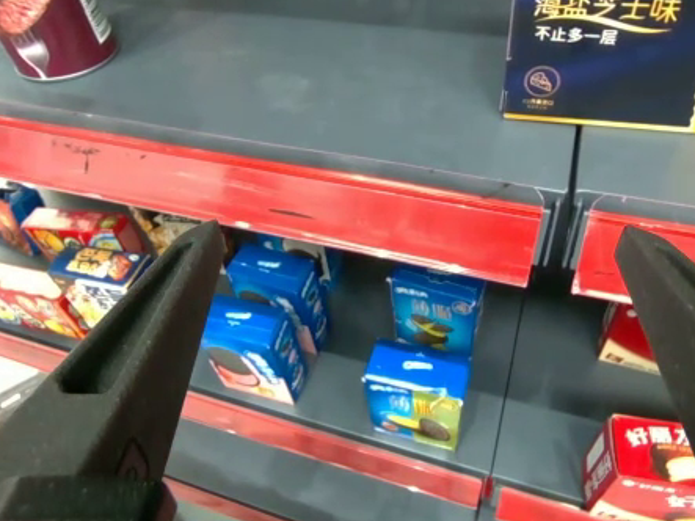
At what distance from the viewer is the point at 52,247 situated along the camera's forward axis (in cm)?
76.9

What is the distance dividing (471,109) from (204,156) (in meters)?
0.14

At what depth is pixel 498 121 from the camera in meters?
0.26

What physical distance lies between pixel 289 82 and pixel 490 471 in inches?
17.18

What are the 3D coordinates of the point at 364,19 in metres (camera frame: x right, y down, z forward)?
(0.012, -0.167, 0.352)

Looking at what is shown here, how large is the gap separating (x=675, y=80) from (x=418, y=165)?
0.395 feet

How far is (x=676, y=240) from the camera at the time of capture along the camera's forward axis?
200mm

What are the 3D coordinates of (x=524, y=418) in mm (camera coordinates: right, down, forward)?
(198, 176, 559)

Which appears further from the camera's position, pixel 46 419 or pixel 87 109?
pixel 87 109

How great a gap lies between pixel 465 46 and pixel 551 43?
0.10 m

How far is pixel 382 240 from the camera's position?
0.26 meters

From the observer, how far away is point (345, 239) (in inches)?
10.44

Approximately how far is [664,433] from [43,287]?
2.275 ft

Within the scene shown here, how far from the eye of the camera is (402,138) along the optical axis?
0.855 feet

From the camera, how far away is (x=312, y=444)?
60.8 centimetres

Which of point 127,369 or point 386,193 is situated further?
point 386,193

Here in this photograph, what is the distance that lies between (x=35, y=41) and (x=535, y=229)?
1.045ft

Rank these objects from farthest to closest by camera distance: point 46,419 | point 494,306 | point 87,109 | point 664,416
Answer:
point 494,306, point 664,416, point 87,109, point 46,419

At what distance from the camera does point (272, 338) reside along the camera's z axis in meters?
0.52

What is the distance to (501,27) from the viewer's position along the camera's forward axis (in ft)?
1.06

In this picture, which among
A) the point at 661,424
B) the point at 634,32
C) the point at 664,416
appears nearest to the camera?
the point at 634,32

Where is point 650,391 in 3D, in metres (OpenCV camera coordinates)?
(0.343, 0.149, 0.555)

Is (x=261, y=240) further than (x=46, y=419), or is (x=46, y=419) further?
(x=261, y=240)
